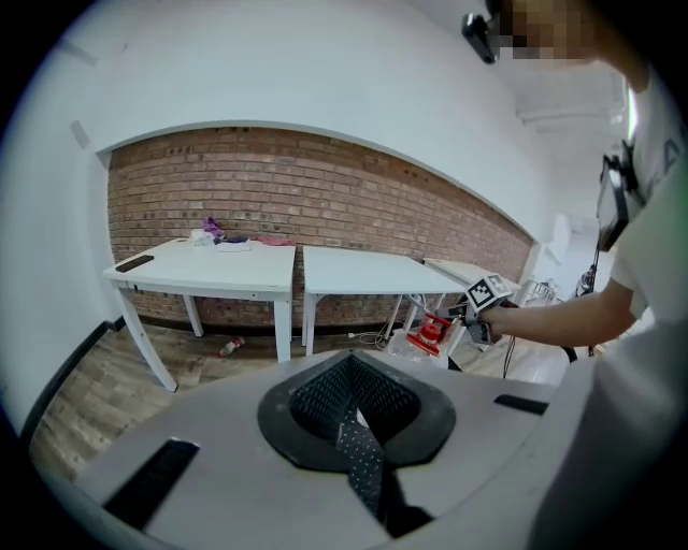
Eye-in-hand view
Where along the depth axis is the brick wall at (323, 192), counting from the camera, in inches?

37 in.

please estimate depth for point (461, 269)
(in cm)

118 cm.

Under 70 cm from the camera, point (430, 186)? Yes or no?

No.

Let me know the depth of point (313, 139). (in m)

0.80 m.

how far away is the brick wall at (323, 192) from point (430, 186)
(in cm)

84 cm.

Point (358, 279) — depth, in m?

0.62 m.

